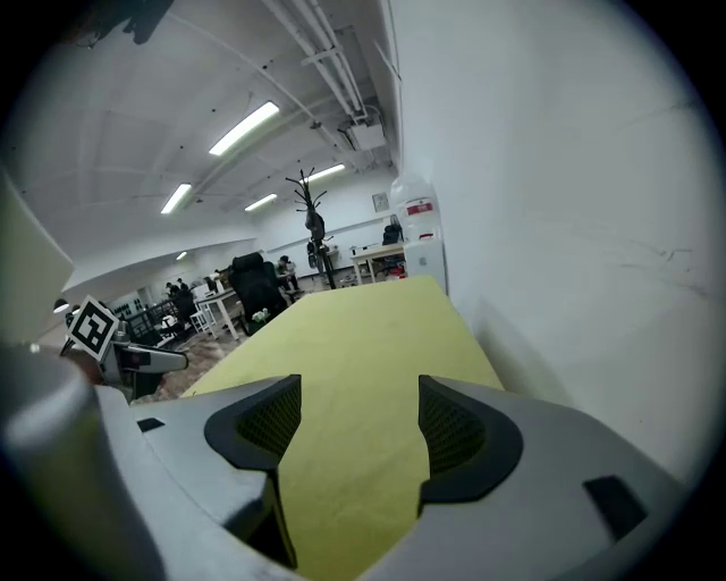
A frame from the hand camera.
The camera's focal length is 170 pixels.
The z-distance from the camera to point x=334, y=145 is 3.29 meters.
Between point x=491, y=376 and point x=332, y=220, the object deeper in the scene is point x=332, y=220.
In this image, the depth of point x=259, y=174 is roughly 3.57 meters.
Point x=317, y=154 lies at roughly 3.53 meters from the camera.
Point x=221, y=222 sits 4.32 meters from the camera.
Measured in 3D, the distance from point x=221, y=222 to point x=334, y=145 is 4.09 meters.
